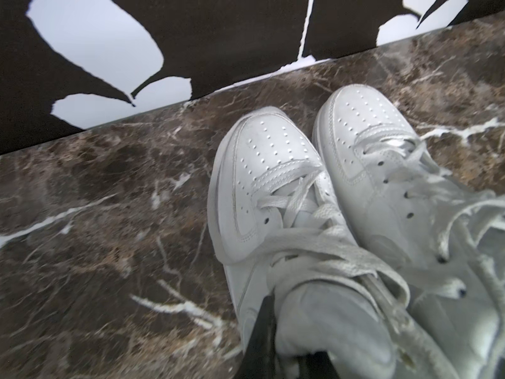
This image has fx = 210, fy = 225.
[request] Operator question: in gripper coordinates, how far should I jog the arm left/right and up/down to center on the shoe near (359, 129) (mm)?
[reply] 68 mm to the right, 44 mm up.
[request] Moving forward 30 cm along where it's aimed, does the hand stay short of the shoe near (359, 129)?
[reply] no
